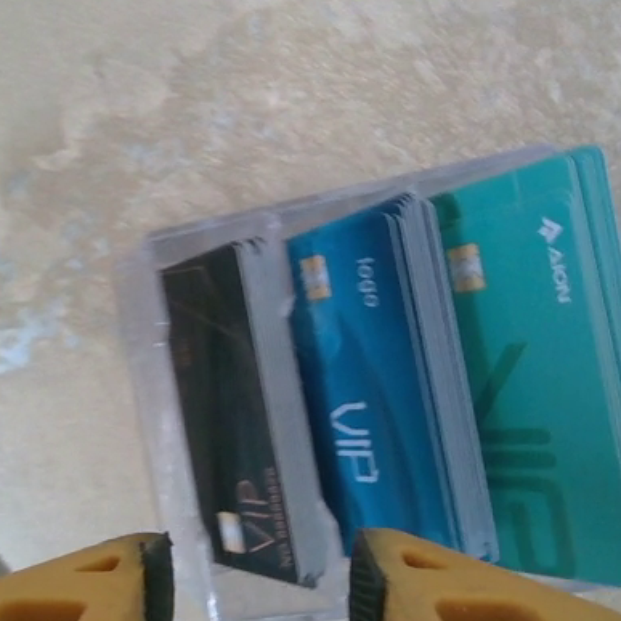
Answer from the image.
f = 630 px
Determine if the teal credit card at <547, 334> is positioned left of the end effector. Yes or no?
No

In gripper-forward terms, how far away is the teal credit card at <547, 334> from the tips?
2.3 in

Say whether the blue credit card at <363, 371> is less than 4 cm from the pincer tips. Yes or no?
No

